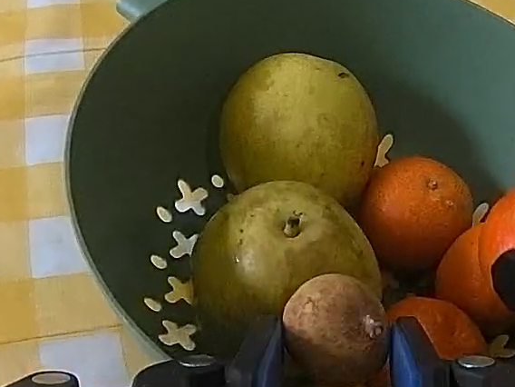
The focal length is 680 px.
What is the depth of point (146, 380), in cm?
9.8
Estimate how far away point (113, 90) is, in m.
0.213
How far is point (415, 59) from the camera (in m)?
0.291
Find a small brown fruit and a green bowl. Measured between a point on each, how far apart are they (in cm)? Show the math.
Small brown fruit: pixel (333, 319), depth: about 14.2 cm
Green bowl: pixel (464, 89), depth: about 29.2 cm
Offset across the image: about 8.7 cm
Depth offset = 29.2 - 14.2 = 15.0 cm
Straight-line distance = sqrt(offset across the image^2 + depth offset^2) = sqrt(8.7^2 + 15.0^2) = 17.3 cm
